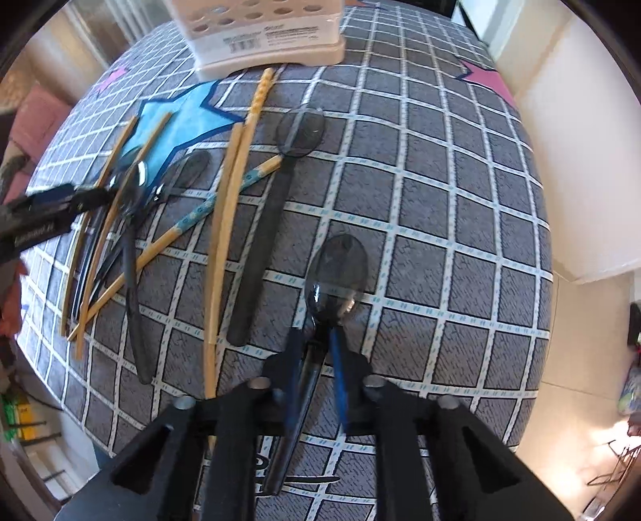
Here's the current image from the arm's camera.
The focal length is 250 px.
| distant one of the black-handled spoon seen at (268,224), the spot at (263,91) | The spot at (263,91) |
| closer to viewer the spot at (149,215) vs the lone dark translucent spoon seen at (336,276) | The lone dark translucent spoon seen at (336,276) |
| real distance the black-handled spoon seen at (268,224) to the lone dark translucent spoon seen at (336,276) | 2 inches |
